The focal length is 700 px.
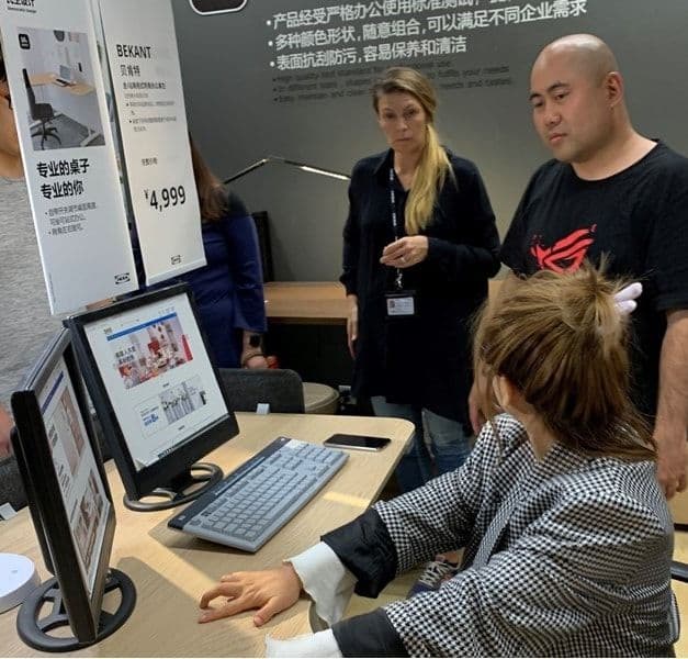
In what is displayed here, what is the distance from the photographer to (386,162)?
7.68 ft

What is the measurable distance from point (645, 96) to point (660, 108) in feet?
0.27

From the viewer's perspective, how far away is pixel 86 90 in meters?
1.65

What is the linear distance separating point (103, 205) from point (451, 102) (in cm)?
220

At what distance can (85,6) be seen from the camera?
5.42ft

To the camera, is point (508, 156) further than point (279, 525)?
Yes

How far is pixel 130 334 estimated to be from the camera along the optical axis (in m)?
1.30

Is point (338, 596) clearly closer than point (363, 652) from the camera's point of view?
No

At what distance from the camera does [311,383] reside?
3.43 meters

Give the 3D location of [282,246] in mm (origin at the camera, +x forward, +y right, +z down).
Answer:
(3871, -341, -459)

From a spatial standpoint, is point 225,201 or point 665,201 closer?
point 665,201

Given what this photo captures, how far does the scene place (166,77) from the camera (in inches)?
79.1

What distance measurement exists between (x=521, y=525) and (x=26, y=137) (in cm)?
122

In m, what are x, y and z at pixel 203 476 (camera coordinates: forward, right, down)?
(1.49, -0.30, 0.31)

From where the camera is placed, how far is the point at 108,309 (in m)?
1.25

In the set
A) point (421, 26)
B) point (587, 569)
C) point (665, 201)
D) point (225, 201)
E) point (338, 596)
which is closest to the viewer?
point (587, 569)

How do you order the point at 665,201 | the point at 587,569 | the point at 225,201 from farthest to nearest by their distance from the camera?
the point at 225,201 → the point at 665,201 → the point at 587,569

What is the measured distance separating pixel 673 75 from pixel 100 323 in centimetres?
284

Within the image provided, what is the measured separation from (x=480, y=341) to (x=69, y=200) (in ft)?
3.30

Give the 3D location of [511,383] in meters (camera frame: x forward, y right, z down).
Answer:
(1.02, 0.25, 0.08)

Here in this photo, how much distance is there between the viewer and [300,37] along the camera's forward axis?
11.7 ft

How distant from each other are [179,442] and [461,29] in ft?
8.73

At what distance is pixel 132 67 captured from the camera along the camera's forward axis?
1.86 metres
